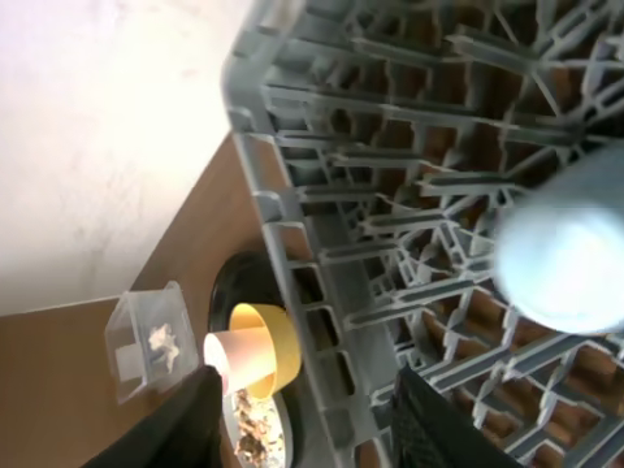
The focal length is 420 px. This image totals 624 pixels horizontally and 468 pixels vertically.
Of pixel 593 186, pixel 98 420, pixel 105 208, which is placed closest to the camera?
pixel 593 186

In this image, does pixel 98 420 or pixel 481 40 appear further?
pixel 98 420

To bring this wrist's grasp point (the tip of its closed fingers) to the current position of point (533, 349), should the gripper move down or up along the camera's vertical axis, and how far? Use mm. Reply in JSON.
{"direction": "down", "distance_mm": 25}

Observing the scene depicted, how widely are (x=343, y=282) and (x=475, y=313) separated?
0.11 metres

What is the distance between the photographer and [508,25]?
27.5 cm

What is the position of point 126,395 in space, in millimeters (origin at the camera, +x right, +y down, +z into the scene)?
(-435, 380, 976)

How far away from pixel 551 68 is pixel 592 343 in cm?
16.8

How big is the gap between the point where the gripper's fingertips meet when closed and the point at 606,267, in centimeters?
13.0

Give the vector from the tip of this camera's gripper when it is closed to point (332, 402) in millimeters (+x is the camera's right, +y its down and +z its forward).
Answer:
(18, 95, 230)

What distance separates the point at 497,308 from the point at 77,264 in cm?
91.0

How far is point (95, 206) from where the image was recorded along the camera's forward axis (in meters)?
0.72

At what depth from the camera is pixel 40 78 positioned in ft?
1.42

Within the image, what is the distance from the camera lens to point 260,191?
38.0 cm

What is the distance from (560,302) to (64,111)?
53.2cm

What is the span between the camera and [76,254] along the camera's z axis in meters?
0.88

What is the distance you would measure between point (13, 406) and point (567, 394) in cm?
121.6

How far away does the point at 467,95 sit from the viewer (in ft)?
0.98

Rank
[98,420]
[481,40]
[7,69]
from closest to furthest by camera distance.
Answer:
1. [481,40]
2. [7,69]
3. [98,420]

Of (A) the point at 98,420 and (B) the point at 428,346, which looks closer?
(B) the point at 428,346

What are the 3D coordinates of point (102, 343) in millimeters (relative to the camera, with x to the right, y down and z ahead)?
(-602, 315, 1190)

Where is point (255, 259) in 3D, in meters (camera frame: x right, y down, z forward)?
(-0.078, 0.035, 0.575)

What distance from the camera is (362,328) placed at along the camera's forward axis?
36.6cm

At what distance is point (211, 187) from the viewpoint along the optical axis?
703 millimetres

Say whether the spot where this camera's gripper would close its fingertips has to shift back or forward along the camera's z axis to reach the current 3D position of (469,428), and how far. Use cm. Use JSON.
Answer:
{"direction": "back", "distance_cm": 2.9}

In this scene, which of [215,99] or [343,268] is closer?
[343,268]

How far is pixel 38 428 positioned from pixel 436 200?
1.16 meters

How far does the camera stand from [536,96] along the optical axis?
0.873 ft
